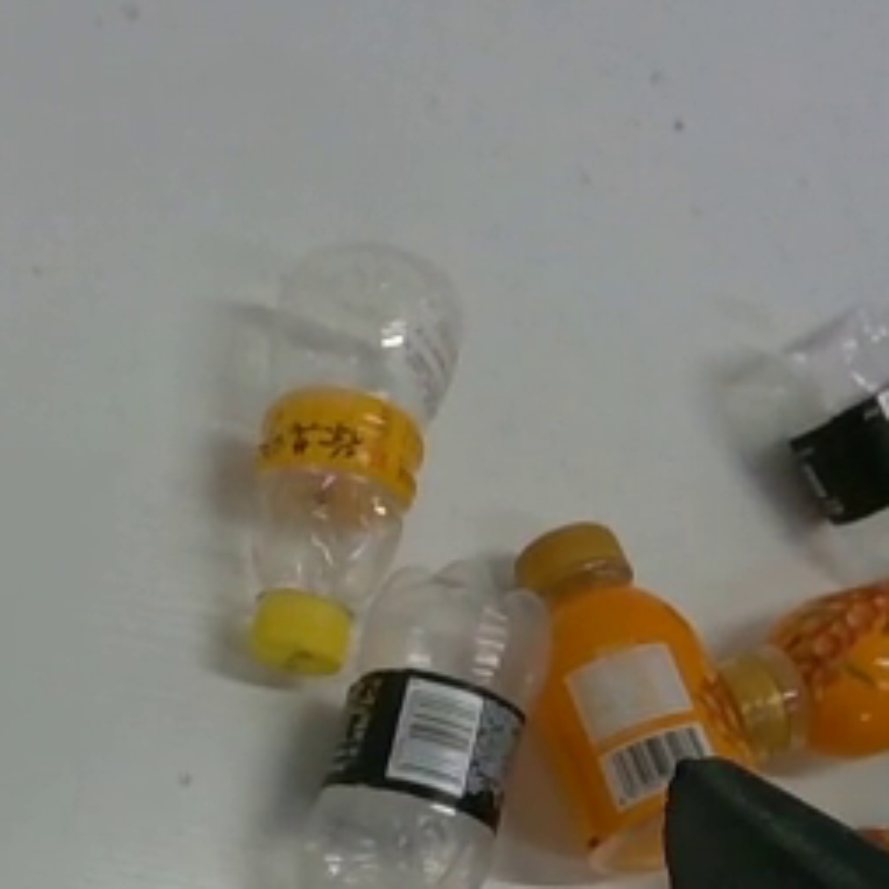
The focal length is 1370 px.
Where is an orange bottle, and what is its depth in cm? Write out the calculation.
Pixel: (621, 705)
Edges: (589, 522), (651, 866)
Span in the image = sqrt((651 - 589)**2 + (866 - 522)**2) = 350 px
Actual span ~ 12.2 cm
Depth = focal length * actual span / span in the image = 1370 * 12.2 / 350 = 47.8 cm
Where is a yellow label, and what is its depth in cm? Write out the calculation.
Pixel: (355, 432)
Edges: (269, 420), (422, 457)
Span in the image = sqrt((422 - 269)**2 + (457 - 420)**2) = 157 px
Actual span ~ 5.2 cm
Depth = focal length * actual span / span in the image = 1370 * 5.2 / 157 = 45.4 cm
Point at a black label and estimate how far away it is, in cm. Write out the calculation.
Pixel: (425, 736)
Edges: (345, 718), (510, 764)
Span in the image = sqrt((510 - 345)**2 + (764 - 718)**2) = 171 px
Actual span ~ 5.3 cm
Depth = focal length * actual span / span in the image = 1370 * 5.3 / 171 = 42.5 cm
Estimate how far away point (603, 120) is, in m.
0.60
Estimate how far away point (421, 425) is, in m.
0.47
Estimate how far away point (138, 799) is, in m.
0.43
